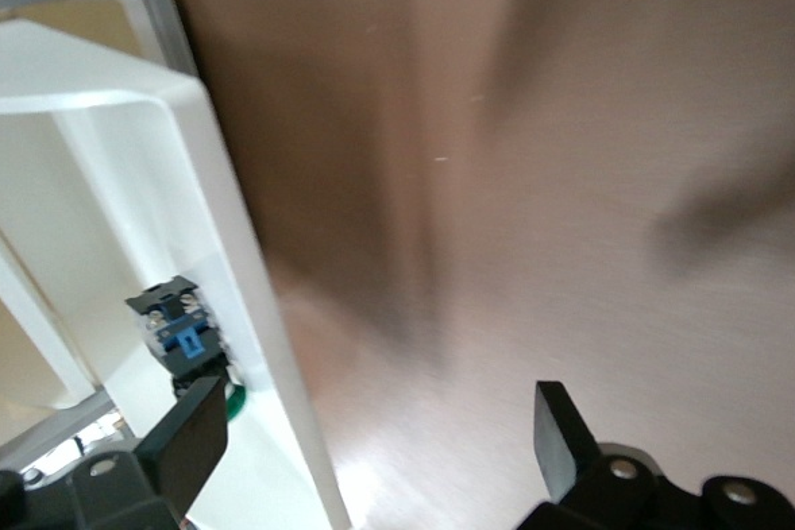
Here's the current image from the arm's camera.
Ignoring sideways offset, the button located at (x=181, y=335) is ahead of the fingertips along the tool axis by ninety-six millimetres.
Laterally, the button located at (x=181, y=335) lies away from the gripper tips by one hundred six millimetres to the left.
